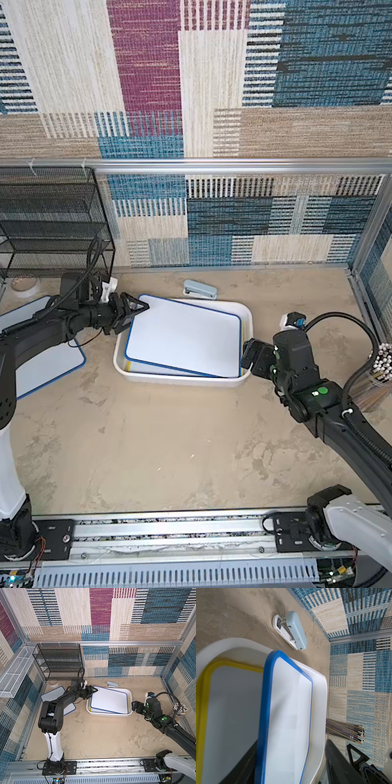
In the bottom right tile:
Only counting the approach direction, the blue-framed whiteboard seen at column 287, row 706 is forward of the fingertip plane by 3.5 centimeters.
